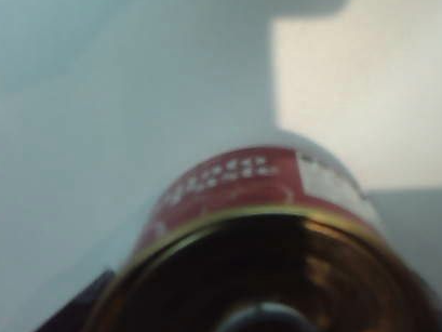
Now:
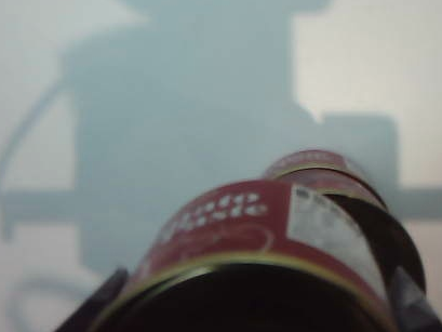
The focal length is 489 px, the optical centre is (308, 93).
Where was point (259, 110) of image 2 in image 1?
out of view
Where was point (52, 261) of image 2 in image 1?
out of view
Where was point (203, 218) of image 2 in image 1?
on the gripper
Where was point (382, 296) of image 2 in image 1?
on the gripper
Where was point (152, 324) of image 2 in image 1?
on the gripper
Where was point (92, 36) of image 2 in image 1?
out of view
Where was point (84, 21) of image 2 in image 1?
out of view
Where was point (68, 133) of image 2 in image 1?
out of view
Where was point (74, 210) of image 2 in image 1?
out of view
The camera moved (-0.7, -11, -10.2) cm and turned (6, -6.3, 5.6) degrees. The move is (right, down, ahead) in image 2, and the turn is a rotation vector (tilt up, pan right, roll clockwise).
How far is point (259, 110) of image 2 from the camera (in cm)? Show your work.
In image 1: out of view, so can't triangulate
Depth by eye: about 19.8 cm
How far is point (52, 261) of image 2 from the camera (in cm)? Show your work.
In image 1: out of view, so can't triangulate
Depth by eye: about 19.9 cm
